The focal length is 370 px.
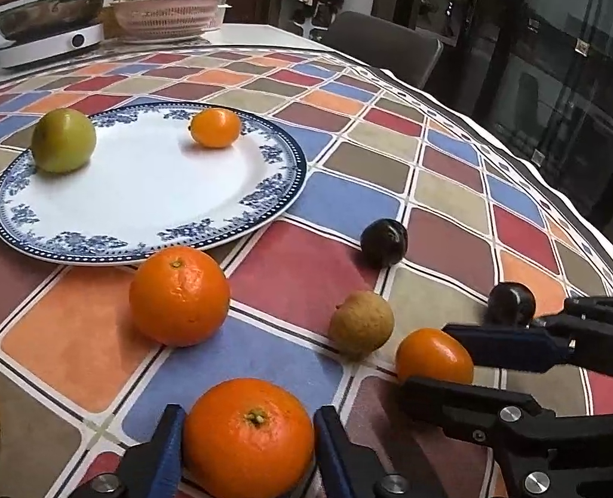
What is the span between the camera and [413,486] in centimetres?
6.9

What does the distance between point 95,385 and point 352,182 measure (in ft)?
0.704

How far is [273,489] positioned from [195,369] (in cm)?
6.2

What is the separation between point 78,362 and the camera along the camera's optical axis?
0.400ft

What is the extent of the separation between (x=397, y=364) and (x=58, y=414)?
13.4cm

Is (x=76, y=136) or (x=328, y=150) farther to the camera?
(x=328, y=150)

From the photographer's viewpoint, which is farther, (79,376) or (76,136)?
(76,136)

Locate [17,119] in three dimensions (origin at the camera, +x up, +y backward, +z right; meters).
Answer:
(0.171, -0.308, -0.315)

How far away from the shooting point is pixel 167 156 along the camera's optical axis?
0.812ft

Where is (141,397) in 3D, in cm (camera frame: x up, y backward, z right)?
(-5.4, -11.8, -6.1)

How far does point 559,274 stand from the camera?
0.255 metres

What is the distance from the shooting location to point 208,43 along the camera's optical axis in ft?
2.175

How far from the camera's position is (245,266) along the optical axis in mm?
181

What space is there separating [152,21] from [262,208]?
64.3cm

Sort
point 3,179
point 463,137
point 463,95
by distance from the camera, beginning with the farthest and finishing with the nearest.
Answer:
point 463,95, point 463,137, point 3,179

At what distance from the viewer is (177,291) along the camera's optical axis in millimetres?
123

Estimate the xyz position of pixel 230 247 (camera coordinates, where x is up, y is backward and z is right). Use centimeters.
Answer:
(0.1, -18.9, -3.9)

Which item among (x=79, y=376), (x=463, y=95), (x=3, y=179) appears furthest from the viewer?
(x=463, y=95)

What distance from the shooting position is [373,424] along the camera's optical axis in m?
0.130

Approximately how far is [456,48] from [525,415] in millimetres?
1782

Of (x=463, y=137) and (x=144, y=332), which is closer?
(x=144, y=332)

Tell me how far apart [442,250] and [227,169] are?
15.1cm

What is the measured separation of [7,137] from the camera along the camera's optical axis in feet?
0.889
